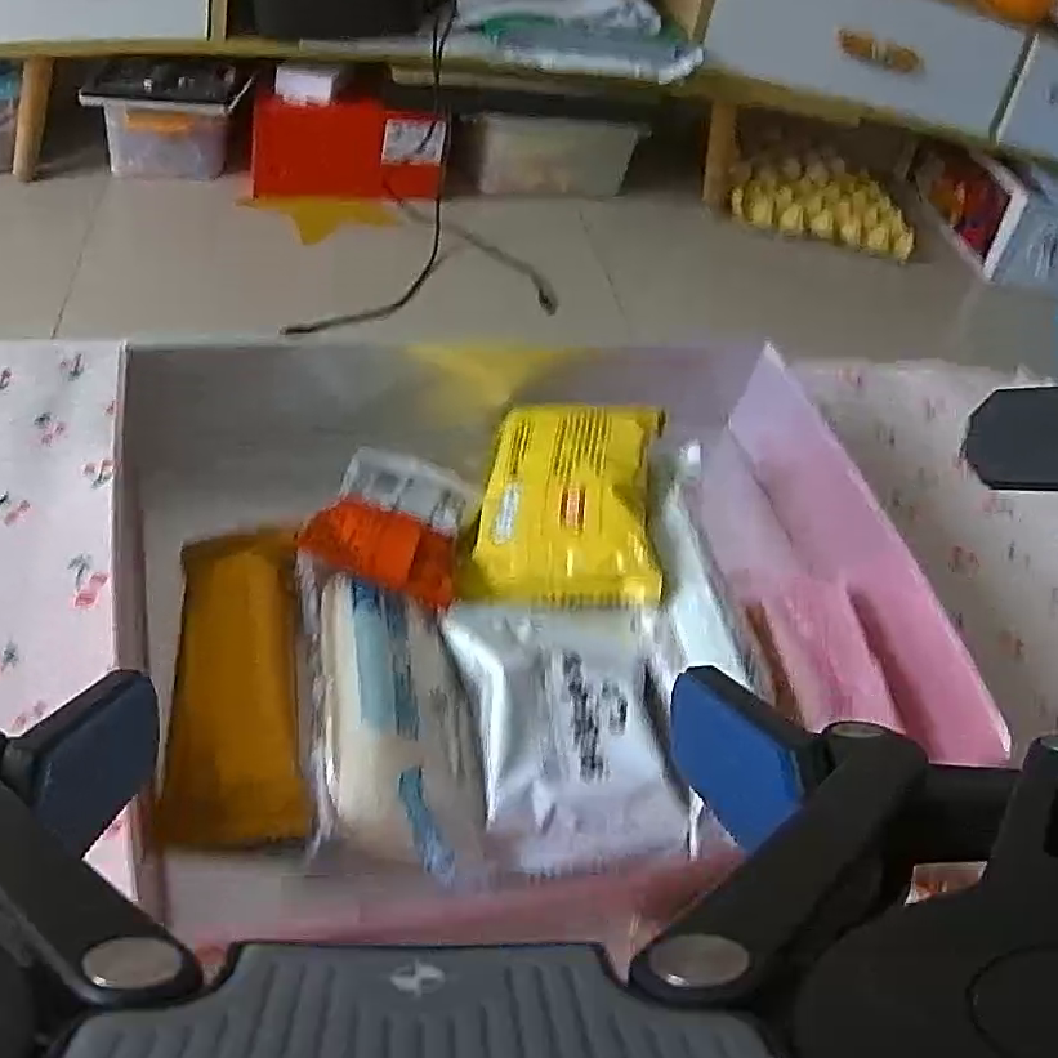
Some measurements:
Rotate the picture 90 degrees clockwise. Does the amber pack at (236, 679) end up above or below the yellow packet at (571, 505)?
above
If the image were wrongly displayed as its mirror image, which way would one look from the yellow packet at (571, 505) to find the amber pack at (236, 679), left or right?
right
